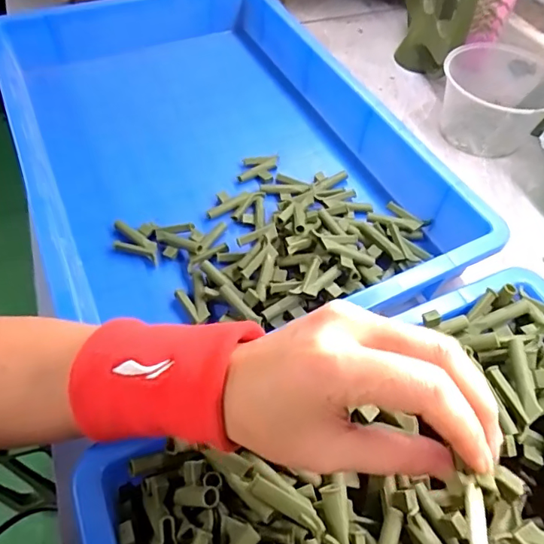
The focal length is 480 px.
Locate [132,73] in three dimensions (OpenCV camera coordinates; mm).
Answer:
(-194, -278, 654)

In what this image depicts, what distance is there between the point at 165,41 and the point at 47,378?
58.1 centimetres

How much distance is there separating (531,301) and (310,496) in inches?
8.73

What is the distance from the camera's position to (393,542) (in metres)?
0.298

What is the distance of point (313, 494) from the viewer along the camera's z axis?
30.7 cm

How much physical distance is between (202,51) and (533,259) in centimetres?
52.3

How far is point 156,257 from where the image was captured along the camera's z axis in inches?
18.68

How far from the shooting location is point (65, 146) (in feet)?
2.002

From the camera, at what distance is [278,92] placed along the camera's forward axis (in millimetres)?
634

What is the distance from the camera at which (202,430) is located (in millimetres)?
251

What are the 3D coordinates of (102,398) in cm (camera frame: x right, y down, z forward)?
(-8.8, 6.5, 26.3)

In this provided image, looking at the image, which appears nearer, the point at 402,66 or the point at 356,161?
the point at 356,161

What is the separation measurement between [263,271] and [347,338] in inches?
9.13

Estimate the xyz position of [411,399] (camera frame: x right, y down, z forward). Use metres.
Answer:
(0.055, 0.050, 0.194)

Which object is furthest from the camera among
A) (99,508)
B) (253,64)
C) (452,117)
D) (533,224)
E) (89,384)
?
(253,64)

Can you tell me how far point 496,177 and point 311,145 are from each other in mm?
232

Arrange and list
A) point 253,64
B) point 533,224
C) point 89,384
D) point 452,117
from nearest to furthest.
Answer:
point 89,384 → point 533,224 → point 452,117 → point 253,64

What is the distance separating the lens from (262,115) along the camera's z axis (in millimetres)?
607

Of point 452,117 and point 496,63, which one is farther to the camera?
point 496,63

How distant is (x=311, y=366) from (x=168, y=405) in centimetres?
8.7

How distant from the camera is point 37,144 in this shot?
1.664 feet

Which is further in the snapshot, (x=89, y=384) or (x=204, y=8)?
(x=204, y=8)

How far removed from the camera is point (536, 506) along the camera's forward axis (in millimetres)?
307
